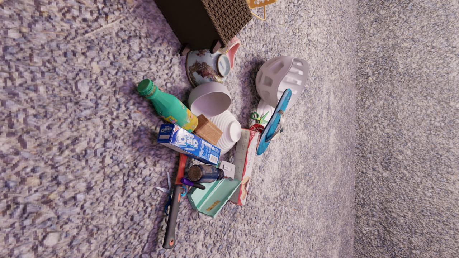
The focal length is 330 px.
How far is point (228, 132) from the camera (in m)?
1.121
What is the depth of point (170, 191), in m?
0.964
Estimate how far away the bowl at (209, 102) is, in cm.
102.7
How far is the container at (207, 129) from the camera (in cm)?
104.3
